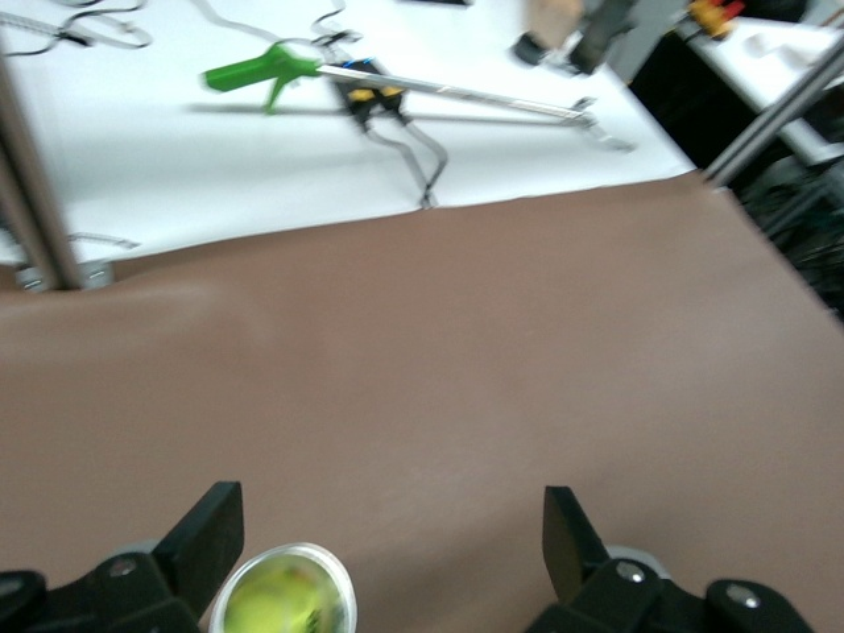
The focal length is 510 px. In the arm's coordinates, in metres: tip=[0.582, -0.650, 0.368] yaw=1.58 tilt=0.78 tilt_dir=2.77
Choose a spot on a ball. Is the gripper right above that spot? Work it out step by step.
Ball: pixel (269, 609)
Going straight down, the gripper lands at: (309, 595)
Offset right in the picture: about -0.022 m
Offset up in the picture: about -0.008 m
Picture right, in the arm's axes = (cos(yaw), sin(yaw)) = (cos(1.58), sin(1.58)) = (-0.009, 1.000)
Picture up, in the arm's axes = (-sin(yaw), cos(yaw)) = (-1.000, -0.009)
Move = offset right * picture right + offset up * picture up = -0.022 * (-0.009, 1.000) + (-0.008) * (-1.000, -0.009) = (0.008, -0.022) m
Target = tip + move = (0.582, -0.650) + (0.008, -0.022) = (0.590, -0.672) m
Length of the move = sqrt(0.008^2 + (-0.022)^2) = 0.023 m
Lined up (within 0.02 m)? 0.023 >= 0.02, so no
